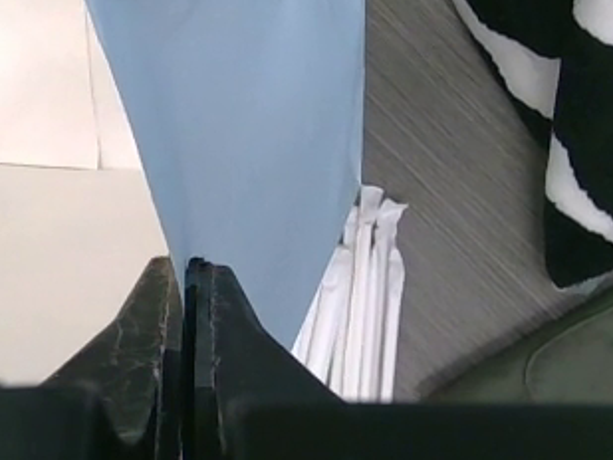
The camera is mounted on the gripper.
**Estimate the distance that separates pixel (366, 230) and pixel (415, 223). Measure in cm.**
Approximately 3.1 cm.

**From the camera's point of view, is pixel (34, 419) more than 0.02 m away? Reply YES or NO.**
YES

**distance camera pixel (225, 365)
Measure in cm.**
Roughly 9.2 cm from the viewpoint.

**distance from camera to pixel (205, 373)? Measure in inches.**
Somewhere near 3.5 in.

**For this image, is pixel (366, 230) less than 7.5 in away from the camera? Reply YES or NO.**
NO

